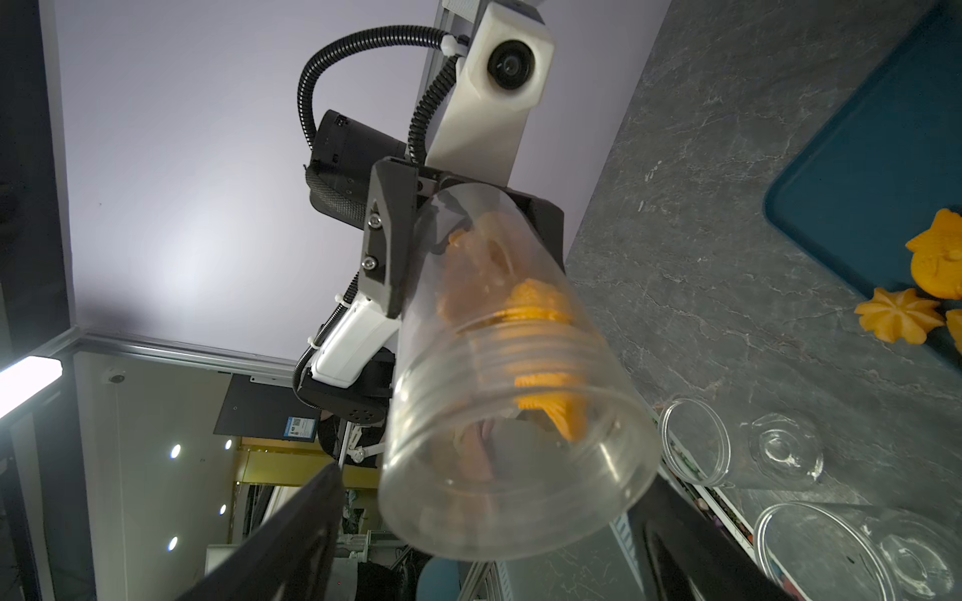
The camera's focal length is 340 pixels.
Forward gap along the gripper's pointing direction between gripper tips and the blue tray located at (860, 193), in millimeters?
Estimated 247 mm.
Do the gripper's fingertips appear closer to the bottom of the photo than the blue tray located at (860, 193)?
Yes.
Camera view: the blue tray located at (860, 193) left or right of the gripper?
The blue tray located at (860, 193)? right.
